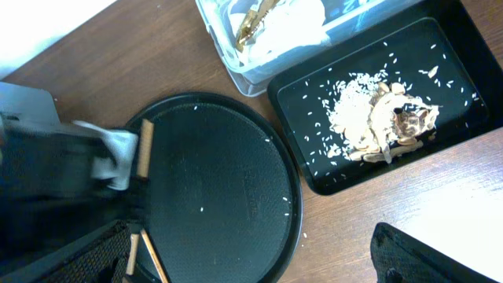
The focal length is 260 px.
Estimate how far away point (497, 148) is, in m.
0.335
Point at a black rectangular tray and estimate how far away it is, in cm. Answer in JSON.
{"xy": [435, 23], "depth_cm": 36.2}
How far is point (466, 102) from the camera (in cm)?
34.6
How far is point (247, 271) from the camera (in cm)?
40.3
